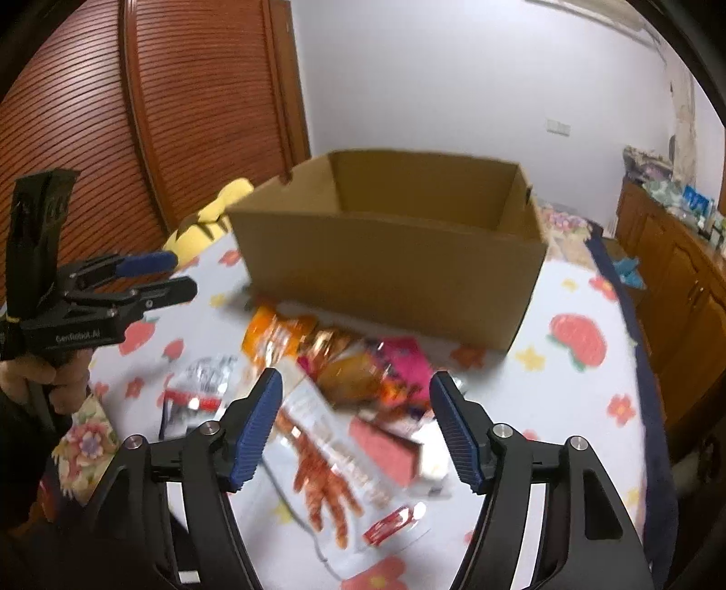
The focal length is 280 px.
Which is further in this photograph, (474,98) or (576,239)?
(474,98)

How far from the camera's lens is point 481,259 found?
0.181 m

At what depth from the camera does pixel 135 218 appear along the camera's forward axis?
0.662 meters

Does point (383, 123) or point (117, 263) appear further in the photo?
point (383, 123)

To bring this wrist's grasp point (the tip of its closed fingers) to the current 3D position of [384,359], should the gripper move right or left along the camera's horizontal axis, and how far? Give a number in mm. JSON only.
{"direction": "right", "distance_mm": 22}

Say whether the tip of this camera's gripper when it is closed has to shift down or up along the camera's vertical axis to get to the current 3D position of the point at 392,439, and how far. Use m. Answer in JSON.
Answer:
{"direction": "down", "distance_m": 0.069}

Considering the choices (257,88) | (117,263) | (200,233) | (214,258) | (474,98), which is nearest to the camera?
(117,263)

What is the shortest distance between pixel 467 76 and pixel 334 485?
2.113 metres

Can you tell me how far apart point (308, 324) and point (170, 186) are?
81.8cm

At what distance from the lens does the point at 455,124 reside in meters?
1.578

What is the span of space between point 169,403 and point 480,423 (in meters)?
0.274

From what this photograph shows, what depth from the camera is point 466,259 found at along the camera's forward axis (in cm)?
18.8

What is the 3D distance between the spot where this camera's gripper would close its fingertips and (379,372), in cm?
8.0

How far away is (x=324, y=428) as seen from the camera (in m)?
0.185

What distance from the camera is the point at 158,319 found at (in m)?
0.333

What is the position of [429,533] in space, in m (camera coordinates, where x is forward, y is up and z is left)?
(0.133, -0.156, -0.049)

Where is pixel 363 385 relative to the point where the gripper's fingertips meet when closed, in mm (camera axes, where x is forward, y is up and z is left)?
(70, -26, -5)

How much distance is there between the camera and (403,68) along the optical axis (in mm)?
1428

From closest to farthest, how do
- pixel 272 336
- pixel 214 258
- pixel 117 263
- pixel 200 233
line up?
pixel 117 263 → pixel 272 336 → pixel 214 258 → pixel 200 233

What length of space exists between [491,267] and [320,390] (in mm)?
158

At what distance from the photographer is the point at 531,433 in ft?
0.566

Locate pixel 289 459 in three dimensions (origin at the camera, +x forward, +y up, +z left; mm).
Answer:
(170, -112, 47)

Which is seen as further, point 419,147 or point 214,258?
point 419,147

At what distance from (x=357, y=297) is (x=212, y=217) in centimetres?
62.1

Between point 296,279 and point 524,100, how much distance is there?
6.524 ft

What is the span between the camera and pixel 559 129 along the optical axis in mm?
1231

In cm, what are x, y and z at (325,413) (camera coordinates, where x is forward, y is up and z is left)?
(19.1, -8.3, 2.2)
